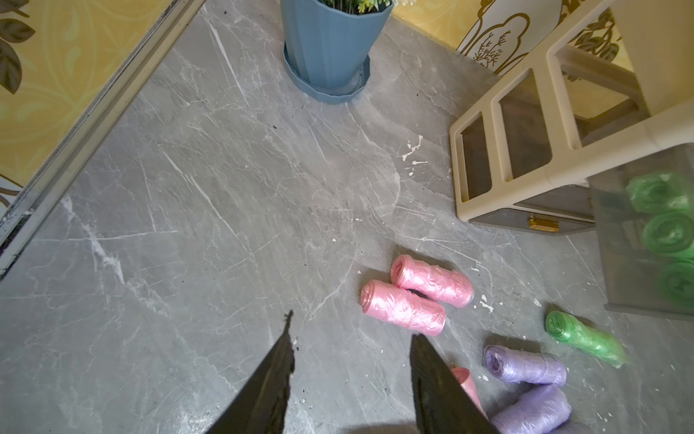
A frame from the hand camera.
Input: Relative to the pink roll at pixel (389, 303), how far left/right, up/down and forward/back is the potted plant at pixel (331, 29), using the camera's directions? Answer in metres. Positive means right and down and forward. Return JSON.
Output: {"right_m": -0.064, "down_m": -0.279, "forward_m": -0.015}
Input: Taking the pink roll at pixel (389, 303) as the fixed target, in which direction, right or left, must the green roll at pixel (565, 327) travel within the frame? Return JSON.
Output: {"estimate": "left"}
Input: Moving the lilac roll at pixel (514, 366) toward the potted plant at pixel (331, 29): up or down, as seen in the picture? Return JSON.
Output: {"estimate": "up"}
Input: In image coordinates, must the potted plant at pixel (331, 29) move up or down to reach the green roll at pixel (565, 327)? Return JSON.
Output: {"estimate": "down"}
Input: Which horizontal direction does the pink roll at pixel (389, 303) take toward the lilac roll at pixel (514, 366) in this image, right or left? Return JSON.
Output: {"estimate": "right"}
